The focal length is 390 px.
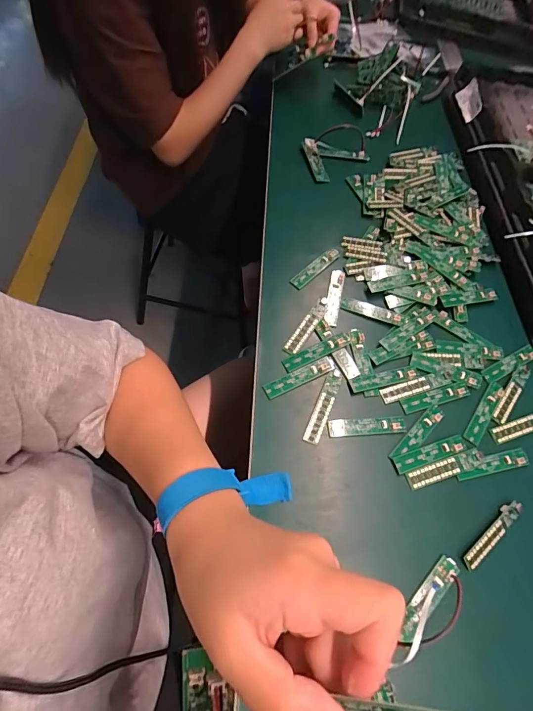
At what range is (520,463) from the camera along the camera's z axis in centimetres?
40.9

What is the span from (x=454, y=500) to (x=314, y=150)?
20.65 inches

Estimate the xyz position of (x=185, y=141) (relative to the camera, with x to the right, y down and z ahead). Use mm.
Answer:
(-136, -357, 650)

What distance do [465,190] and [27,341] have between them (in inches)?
24.79

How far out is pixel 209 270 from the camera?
1437mm

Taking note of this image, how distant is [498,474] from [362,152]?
497 millimetres

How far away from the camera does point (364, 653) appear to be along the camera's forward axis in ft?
0.45

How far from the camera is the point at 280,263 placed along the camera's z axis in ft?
1.66

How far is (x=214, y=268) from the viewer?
1.42m

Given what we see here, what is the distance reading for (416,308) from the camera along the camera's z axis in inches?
19.24

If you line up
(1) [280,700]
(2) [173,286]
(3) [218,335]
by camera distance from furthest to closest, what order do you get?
1. (2) [173,286]
2. (3) [218,335]
3. (1) [280,700]

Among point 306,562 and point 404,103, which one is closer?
point 306,562

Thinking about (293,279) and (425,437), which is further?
(293,279)

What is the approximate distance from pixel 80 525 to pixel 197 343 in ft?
3.25

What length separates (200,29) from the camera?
68.1 centimetres

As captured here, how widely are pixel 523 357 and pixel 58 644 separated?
523 millimetres

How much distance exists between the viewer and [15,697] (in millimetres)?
210

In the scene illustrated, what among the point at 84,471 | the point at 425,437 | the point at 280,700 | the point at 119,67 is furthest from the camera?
the point at 119,67

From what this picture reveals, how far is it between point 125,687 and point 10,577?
199mm

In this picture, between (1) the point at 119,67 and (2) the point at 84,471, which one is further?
(1) the point at 119,67

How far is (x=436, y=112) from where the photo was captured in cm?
73.5

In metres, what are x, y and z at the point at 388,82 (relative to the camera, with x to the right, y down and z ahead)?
(0.212, -0.472, 0.676)

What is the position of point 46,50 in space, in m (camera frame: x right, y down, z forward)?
(-0.340, -0.472, 0.604)
